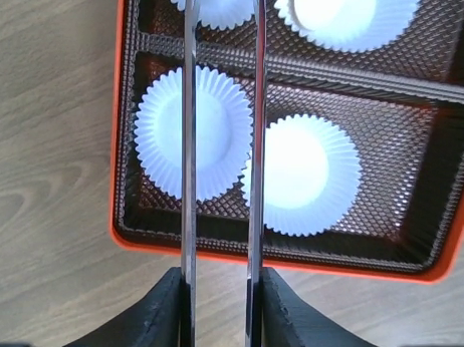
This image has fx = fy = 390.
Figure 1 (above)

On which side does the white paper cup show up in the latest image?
right

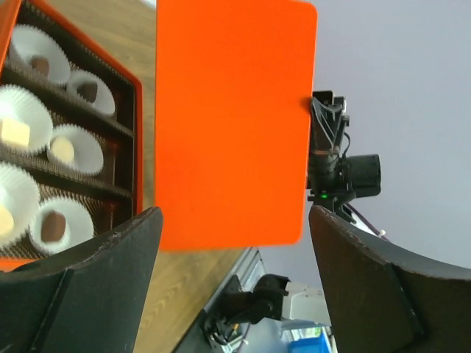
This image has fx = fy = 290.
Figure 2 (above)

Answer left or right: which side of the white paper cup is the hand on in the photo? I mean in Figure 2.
right

